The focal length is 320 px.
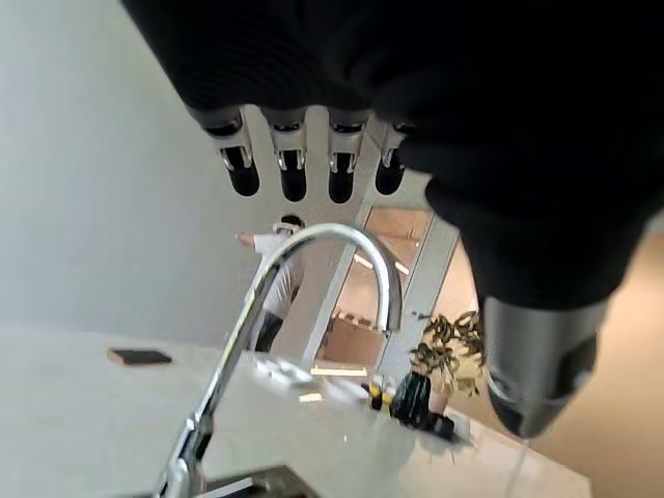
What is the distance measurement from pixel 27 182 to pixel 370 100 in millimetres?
1946

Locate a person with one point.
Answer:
[277, 273]

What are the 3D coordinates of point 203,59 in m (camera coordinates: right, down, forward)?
(-0.032, -0.049, 0.078)

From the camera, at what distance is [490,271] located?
66mm

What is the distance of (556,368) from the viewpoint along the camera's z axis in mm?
73

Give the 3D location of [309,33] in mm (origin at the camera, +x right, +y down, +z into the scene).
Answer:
(-5, -43, 61)

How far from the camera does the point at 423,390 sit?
3.049 ft

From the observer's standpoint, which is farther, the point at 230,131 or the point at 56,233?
the point at 56,233

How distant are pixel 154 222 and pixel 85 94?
64.3 centimetres

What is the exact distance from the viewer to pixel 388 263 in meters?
0.179

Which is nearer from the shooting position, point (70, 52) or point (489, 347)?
point (489, 347)

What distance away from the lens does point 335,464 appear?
1.660 feet

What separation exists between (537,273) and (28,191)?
1979 millimetres

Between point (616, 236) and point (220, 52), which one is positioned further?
point (220, 52)

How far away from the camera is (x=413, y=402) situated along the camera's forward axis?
36.10 inches

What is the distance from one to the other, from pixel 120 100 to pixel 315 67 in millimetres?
1971

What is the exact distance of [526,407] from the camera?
83 mm

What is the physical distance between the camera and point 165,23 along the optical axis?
69mm
